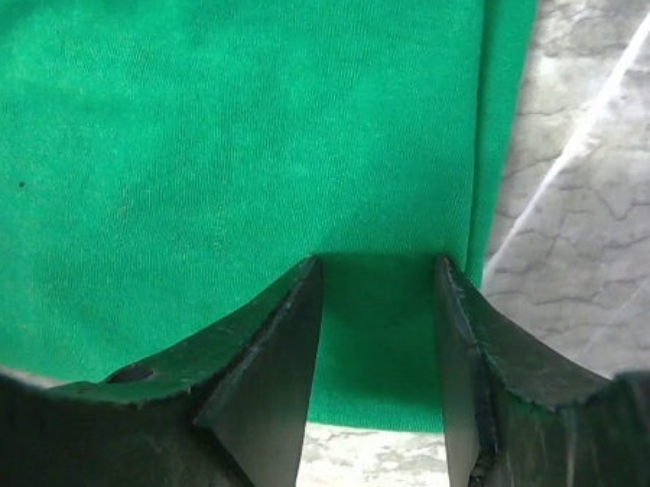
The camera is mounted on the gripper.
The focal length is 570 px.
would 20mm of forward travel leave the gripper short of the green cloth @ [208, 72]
yes
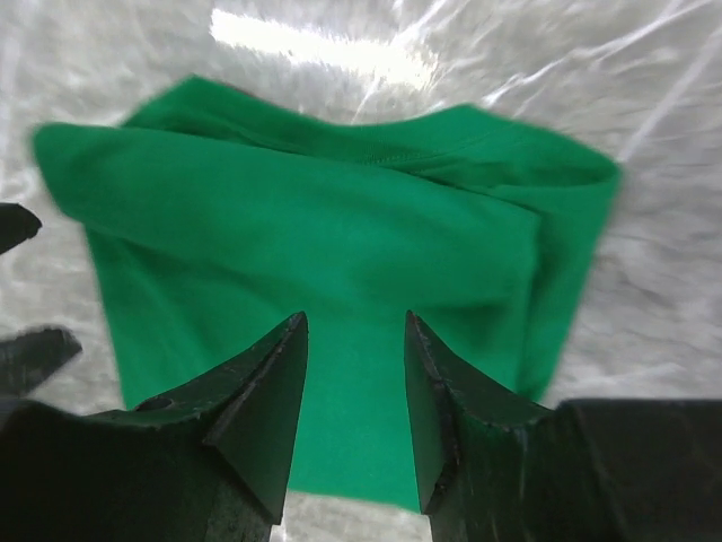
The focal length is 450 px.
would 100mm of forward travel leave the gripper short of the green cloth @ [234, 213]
no
